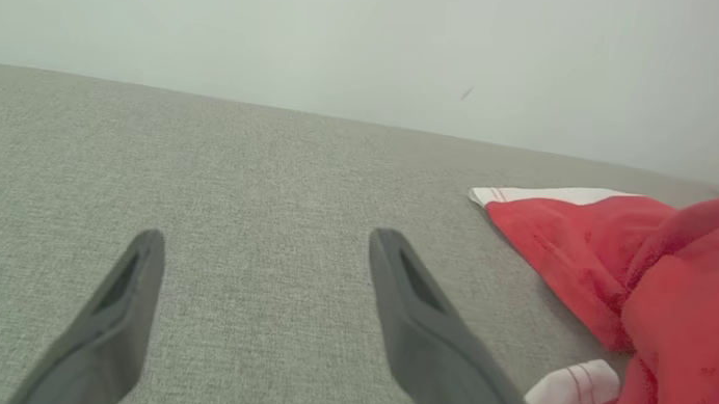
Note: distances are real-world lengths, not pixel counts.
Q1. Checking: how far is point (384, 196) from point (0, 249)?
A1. 227mm

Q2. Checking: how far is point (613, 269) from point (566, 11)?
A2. 442mm

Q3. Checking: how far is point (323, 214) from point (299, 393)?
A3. 125mm

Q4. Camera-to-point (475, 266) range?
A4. 301mm

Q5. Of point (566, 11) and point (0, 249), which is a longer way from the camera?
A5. point (566, 11)

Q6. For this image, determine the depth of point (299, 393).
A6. 199mm

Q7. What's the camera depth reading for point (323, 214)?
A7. 304mm

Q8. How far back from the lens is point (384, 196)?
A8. 341mm

